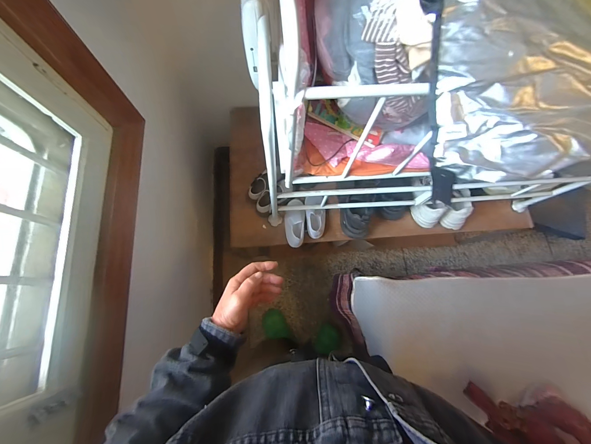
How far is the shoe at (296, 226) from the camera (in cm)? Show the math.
Edges: (294, 198), (294, 247)
Real size across the view: about 18.3 cm
Apparent size = 247 - 198 = 49 px
Focal length: about 250 px
Distance from the camera = focal length * real size / apparent size = 250 * 18.3 / 49 = 93.4 cm
